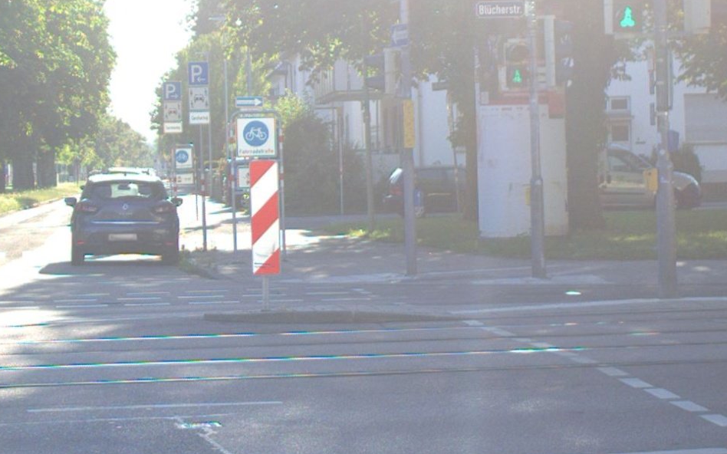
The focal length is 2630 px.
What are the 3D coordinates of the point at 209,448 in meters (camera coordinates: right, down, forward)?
(-0.78, 1.11, 13.30)

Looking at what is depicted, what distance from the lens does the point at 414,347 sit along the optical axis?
19.2 metres

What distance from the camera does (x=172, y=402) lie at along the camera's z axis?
1540cm

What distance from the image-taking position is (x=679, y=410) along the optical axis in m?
14.6

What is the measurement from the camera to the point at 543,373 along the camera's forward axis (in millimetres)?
16695

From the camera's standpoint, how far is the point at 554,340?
769 inches

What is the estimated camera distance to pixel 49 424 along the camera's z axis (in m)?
14.4

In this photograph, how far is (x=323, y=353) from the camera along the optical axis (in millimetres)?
18736

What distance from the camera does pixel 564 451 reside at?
42.6 ft

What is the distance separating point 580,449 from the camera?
1303cm

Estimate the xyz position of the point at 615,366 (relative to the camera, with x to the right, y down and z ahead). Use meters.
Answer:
(1.63, 0.90, 17.18)

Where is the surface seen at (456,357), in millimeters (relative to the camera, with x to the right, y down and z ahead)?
(642, 897, 18199)
